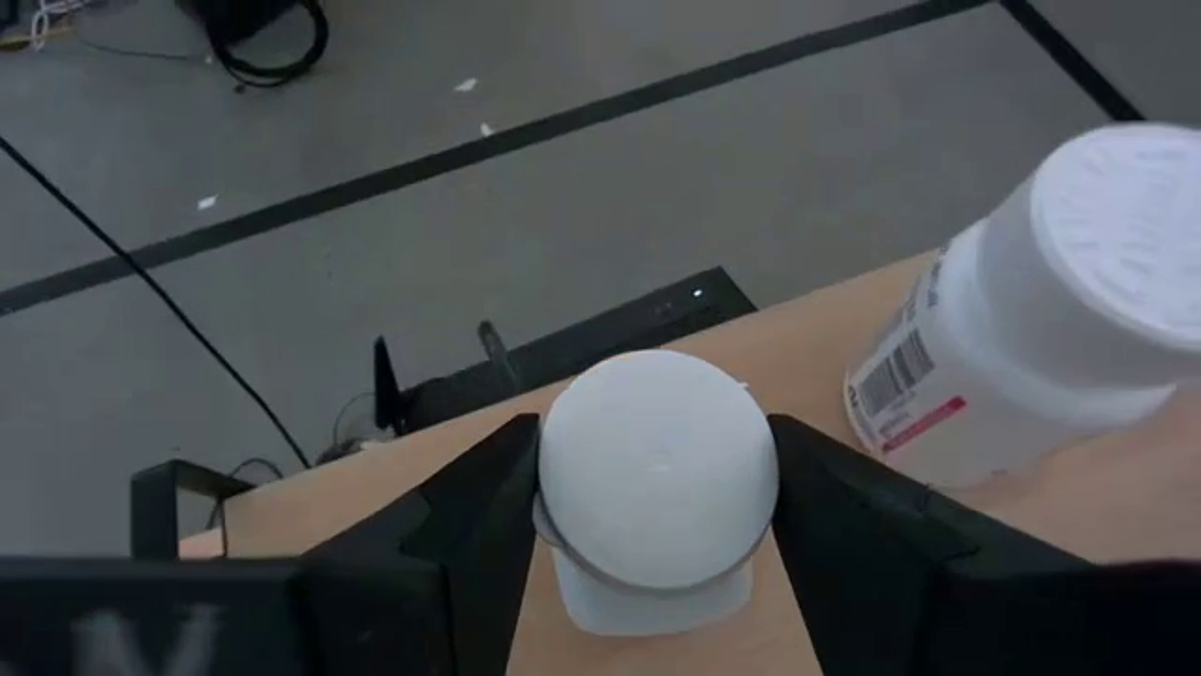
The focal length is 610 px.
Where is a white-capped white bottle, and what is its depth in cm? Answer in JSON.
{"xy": [655, 477], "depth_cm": 9.7}
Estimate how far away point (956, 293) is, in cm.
12.5
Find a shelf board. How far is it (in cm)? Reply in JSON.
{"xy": [826, 605], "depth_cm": 8.2}
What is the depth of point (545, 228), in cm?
137.2
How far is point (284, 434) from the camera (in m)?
1.193
